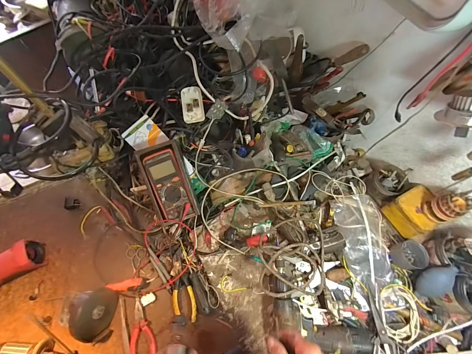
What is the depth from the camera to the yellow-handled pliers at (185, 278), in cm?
59.0
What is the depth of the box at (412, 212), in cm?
61.2
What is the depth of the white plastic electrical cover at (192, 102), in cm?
67.0
